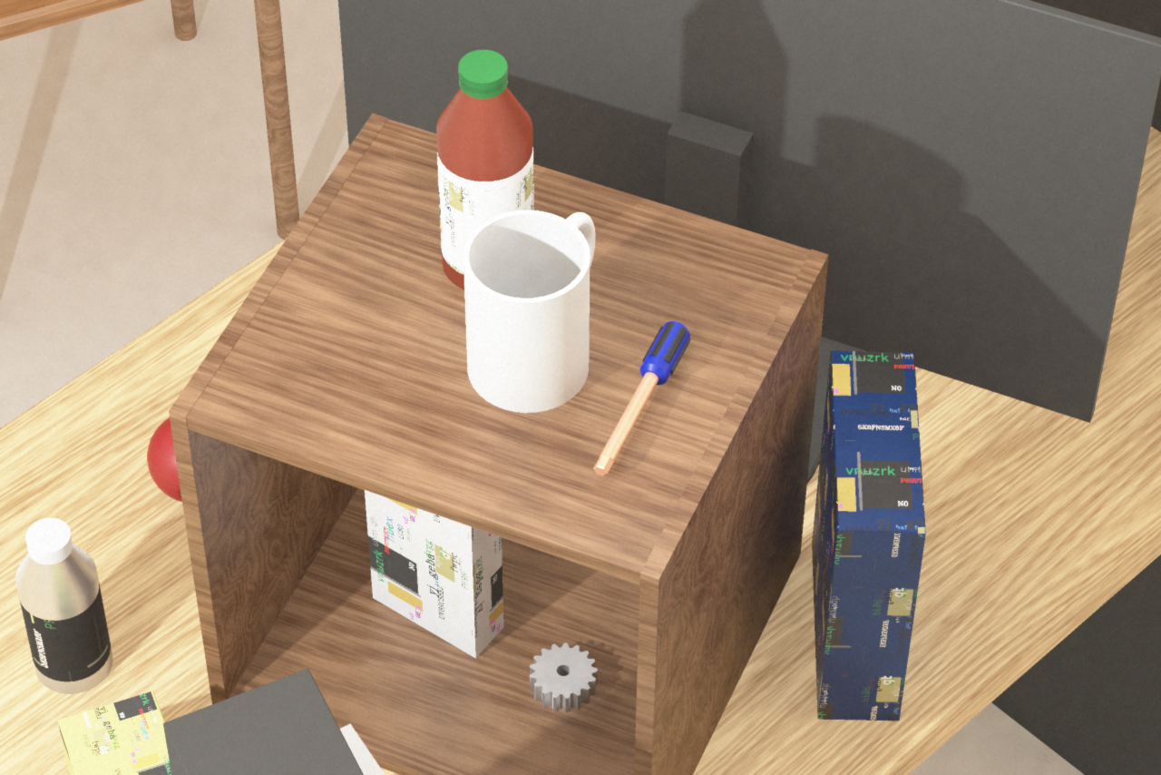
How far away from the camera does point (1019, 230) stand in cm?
212.6

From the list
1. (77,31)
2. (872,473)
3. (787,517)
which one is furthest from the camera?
(77,31)

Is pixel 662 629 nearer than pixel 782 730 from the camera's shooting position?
Yes

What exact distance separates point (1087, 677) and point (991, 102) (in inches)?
46.13

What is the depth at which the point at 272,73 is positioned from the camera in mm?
3491

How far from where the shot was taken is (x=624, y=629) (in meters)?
2.214

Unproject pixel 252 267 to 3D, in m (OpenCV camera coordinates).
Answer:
(-0.260, -0.095, 2.462)

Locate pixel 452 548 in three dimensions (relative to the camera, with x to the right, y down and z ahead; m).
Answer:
(-0.088, 0.110, 2.117)

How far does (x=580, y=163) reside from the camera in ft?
7.426

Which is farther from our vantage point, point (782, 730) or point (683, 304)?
point (782, 730)

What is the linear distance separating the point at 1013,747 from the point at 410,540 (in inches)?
49.14

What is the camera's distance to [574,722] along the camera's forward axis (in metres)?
2.161

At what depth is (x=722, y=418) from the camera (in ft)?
6.365

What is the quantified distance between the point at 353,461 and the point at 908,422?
39.5 cm

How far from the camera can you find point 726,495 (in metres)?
1.964

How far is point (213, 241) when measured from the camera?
12.119ft

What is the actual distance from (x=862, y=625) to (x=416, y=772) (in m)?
0.323

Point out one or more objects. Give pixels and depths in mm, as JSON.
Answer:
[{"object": "bottle", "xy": [481, 156], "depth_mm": 1917}]
